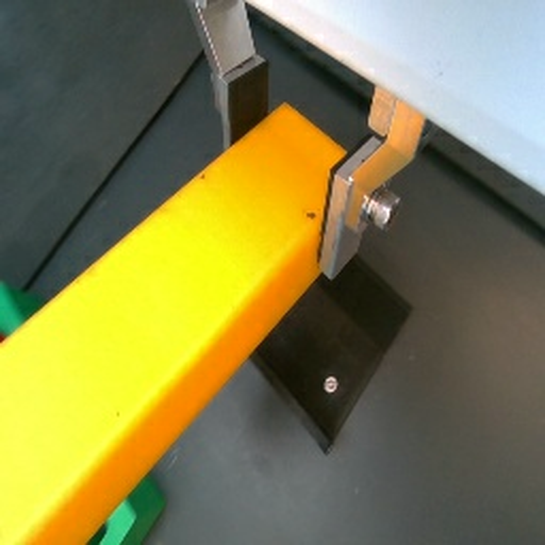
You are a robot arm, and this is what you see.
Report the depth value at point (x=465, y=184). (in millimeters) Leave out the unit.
312
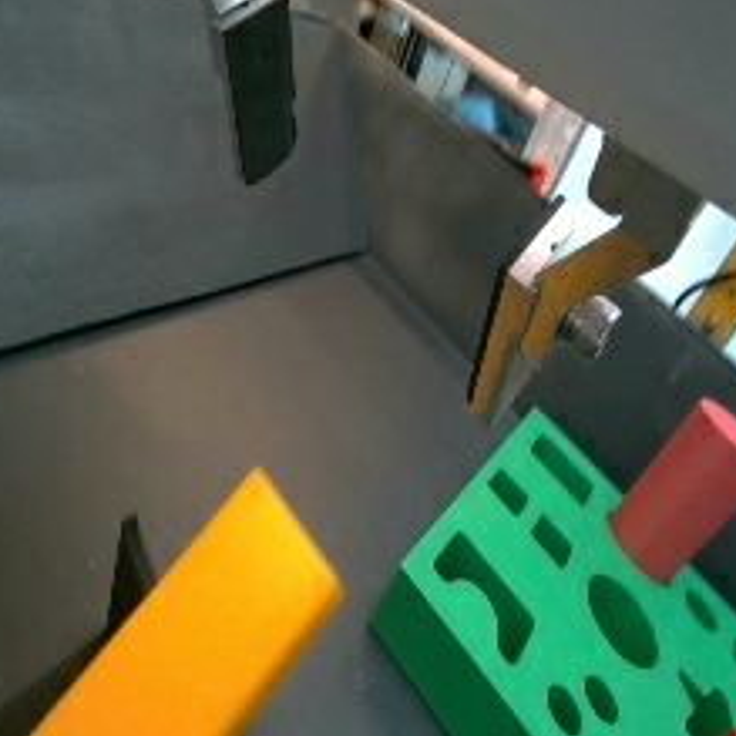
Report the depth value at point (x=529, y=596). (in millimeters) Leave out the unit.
339
